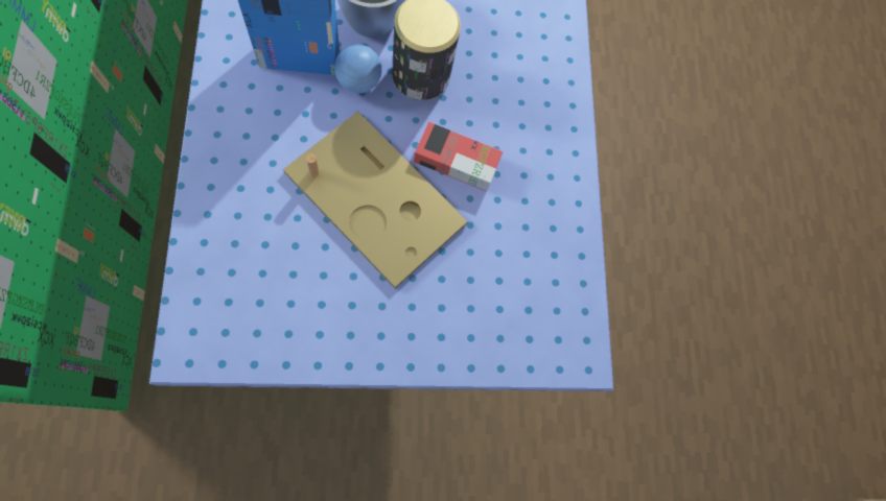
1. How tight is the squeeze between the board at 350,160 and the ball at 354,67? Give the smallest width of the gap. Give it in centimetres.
2.2 cm
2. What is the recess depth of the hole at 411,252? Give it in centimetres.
0.4 cm
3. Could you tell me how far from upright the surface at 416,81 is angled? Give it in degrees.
0 deg
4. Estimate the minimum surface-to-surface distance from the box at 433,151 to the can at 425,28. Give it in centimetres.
4.2 cm
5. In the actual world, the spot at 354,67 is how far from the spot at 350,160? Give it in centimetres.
10.8 cm
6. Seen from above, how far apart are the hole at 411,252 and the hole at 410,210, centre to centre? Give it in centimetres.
5.1 cm
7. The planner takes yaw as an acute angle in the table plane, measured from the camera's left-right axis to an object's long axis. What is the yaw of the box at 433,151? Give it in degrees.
21 deg
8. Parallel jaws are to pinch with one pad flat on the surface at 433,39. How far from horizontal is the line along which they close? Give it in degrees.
90 deg
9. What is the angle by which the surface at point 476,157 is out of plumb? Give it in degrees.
90 deg
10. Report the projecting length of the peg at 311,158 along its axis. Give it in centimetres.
3.8 cm
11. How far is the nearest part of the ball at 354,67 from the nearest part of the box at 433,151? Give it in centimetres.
7.9 cm
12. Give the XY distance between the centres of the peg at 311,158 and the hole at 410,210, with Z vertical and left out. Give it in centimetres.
12.2 cm
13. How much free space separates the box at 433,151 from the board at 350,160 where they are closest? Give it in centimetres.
0.7 cm
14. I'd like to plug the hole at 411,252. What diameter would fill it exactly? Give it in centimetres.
1.4 cm
